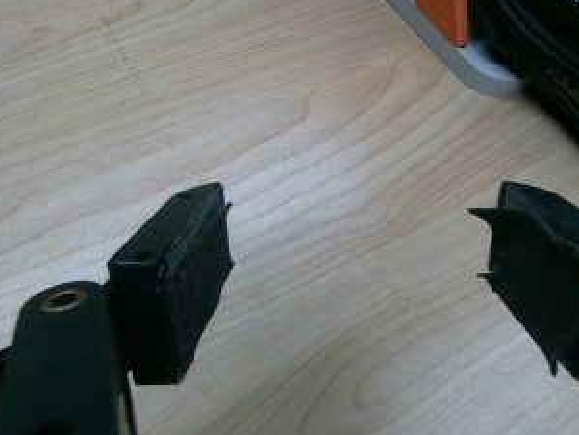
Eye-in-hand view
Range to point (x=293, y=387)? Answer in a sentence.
The range from the camera to point (x=293, y=387) is 15 cm.
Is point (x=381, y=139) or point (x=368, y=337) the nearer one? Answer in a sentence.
When point (x=381, y=139) and point (x=368, y=337) are compared by distance to the camera, the closer is point (x=368, y=337).
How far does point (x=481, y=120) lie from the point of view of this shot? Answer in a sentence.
Relative to the camera, point (x=481, y=120) sits at a depth of 20 cm.
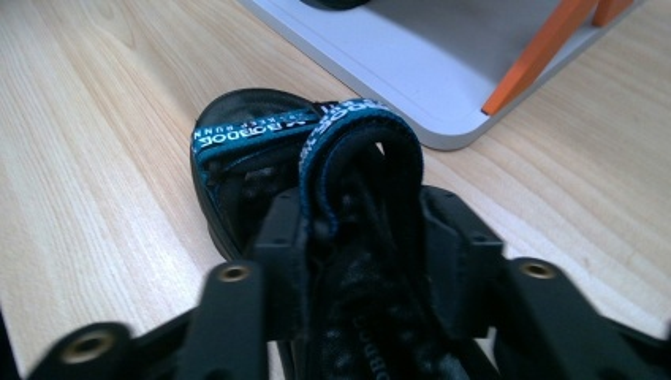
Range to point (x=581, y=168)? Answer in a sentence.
The range from the camera to point (x=581, y=168) is 18 cm.
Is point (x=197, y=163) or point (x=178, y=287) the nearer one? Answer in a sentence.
When point (x=197, y=163) and point (x=178, y=287) are compared by distance to the camera, the closer is point (x=197, y=163).
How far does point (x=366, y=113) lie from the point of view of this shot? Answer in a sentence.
Relative to the camera, point (x=366, y=113) sits at a depth of 9 cm.
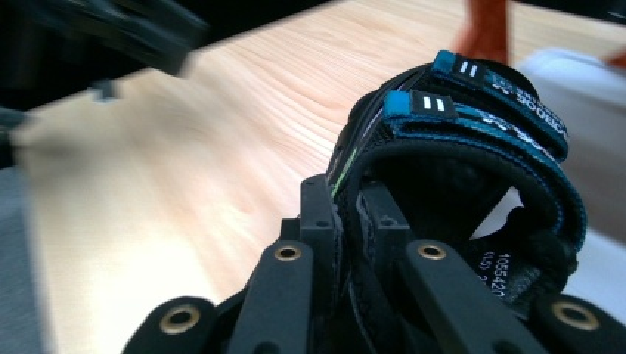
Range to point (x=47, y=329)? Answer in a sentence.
The range from the camera to point (x=47, y=329) is 17 cm.
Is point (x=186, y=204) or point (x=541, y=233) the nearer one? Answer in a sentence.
When point (x=186, y=204) and point (x=541, y=233) are compared by distance to the camera, the closer is point (x=541, y=233).
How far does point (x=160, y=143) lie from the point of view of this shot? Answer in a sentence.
Relative to the camera, point (x=160, y=143) sits at a depth of 28 cm.
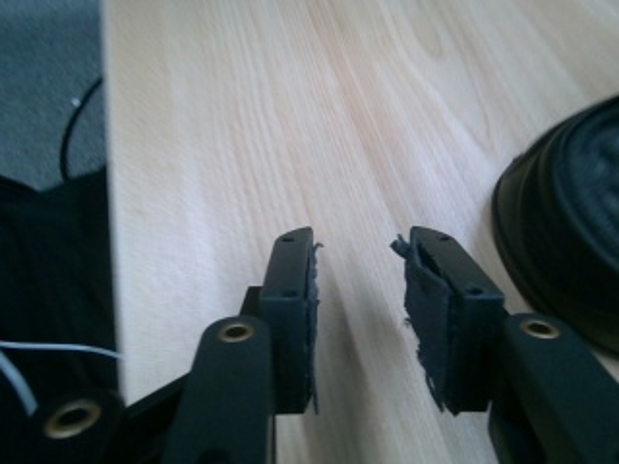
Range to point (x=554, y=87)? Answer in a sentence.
The range from the camera to point (x=554, y=87) is 16 cm.
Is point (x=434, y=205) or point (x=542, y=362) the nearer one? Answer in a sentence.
When point (x=434, y=205) and point (x=542, y=362) are compared by distance to the camera, the closer is point (x=542, y=362).
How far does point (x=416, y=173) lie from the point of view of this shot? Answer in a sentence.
Relative to the camera, point (x=416, y=173) sits at a depth of 14 cm.
